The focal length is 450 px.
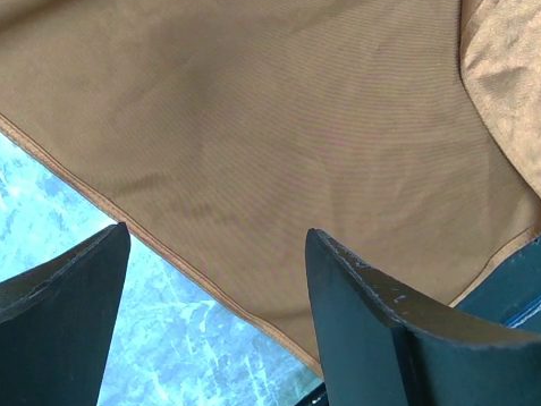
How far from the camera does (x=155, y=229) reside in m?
0.27

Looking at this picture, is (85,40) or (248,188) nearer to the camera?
(85,40)

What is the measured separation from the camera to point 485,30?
0.936 ft

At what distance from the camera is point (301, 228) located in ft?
0.97

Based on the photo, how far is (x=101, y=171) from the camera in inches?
9.74

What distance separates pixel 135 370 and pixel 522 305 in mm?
306

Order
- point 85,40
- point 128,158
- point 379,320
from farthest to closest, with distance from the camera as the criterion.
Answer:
point 128,158
point 85,40
point 379,320

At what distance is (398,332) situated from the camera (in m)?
0.07

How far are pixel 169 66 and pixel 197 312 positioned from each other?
160 mm

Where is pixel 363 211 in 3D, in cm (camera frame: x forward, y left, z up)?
(30.6, -6.2, -0.6)

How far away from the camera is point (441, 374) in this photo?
0.06m

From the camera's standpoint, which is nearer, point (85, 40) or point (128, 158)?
point (85, 40)

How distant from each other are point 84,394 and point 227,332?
0.21 meters

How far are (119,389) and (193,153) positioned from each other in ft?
0.57

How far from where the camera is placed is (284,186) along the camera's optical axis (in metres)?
0.28

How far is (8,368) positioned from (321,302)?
0.262 feet

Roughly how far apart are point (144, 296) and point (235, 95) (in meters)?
0.14

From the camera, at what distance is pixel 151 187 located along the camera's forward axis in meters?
0.26

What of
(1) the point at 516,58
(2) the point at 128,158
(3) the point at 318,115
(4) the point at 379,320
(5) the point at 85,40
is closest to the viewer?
(4) the point at 379,320

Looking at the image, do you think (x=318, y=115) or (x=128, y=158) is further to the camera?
(x=318, y=115)

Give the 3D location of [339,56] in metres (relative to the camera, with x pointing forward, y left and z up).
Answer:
(0.264, -0.041, 0.087)

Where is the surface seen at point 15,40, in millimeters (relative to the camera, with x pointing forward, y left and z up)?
(212, 130, 83)

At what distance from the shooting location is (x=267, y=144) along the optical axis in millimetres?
270
